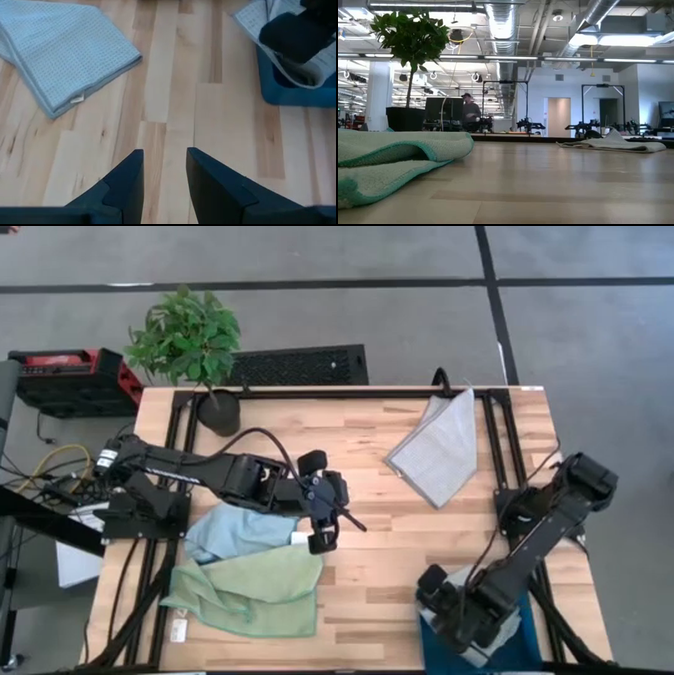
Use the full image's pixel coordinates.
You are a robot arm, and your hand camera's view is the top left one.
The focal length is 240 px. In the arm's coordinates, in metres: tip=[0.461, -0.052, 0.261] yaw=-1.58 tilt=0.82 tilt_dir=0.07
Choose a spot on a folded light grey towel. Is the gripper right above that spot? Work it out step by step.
Folded light grey towel: pixel (61, 51)
Spot straight below the gripper: (165, 214)
Gap right in the picture ~ -0.190 m
Gap up in the picture ~ 0.298 m
Picture right, in the arm's axes = (cos(yaw), sin(yaw)) = (cos(-1.58), sin(-1.58)) = (-0.009, -1.000)
Picture up, in the arm's axes = (-sin(yaw), cos(yaw)) = (1.000, -0.009)
Move = gap right * picture right + gap up * picture up = -0.190 * (-0.009, -1.000) + 0.298 * (1.000, -0.009) = (0.300, 0.187) m
New position = tip + move = (0.461, -0.052) + (0.300, 0.187) = (0.761, 0.135) m
Distance to move = sqrt(0.300**2 + 0.187**2) = 0.354 m
Lined up (within 0.02 m)? 0.354 >= 0.02, so no
